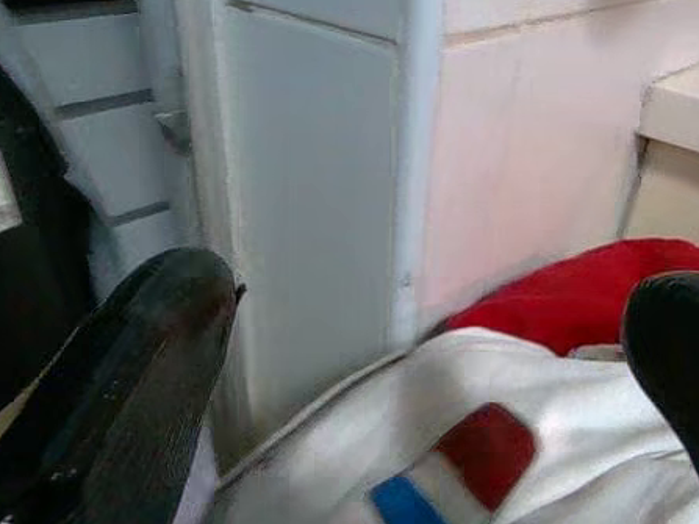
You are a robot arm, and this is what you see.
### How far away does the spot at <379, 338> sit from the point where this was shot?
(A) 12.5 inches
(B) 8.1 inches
(A) 12.5 inches

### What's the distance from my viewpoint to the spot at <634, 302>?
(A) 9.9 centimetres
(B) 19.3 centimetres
(A) 9.9 centimetres

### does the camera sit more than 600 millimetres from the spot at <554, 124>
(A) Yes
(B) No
(B) No

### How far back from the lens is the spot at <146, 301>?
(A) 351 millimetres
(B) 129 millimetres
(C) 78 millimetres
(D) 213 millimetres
(C) 78 millimetres

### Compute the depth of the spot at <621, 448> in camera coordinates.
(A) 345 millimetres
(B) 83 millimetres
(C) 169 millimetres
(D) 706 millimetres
(C) 169 millimetres

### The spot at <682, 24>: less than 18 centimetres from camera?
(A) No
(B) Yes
(A) No

